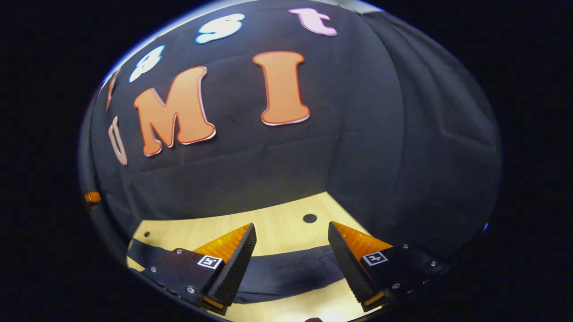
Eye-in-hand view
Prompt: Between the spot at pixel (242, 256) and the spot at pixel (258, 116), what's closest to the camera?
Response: The spot at pixel (242, 256)

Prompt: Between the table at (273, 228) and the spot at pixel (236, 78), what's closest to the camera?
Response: The spot at pixel (236, 78)

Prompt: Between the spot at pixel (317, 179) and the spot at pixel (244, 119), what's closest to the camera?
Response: The spot at pixel (244, 119)

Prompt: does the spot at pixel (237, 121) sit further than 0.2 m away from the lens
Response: Yep

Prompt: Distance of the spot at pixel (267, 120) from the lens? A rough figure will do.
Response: 0.47 m

